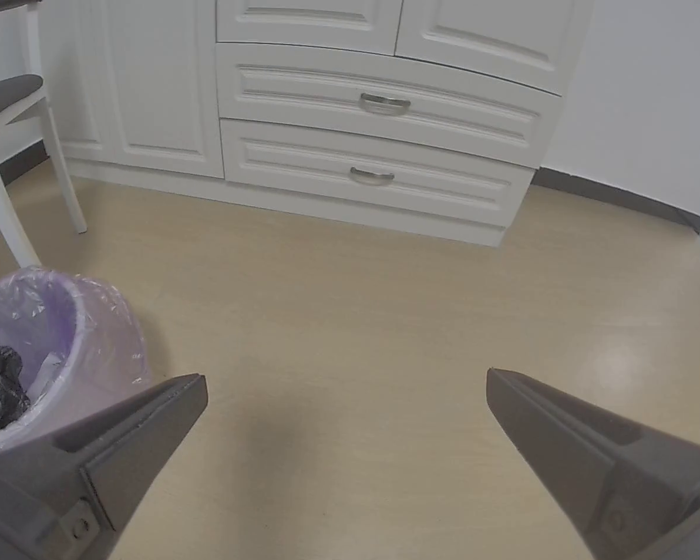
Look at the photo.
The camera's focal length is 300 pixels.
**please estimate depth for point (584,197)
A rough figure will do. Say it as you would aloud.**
One thousand two hundred twenty-eight millimetres.

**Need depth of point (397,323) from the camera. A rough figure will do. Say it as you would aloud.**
Six hundred twenty-one millimetres.

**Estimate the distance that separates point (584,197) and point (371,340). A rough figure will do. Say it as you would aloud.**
One thousand three hundred sixty-two millimetres.

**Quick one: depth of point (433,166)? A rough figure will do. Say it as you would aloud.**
Six hundred seventy-six millimetres.

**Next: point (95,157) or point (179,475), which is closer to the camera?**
Point (179,475).

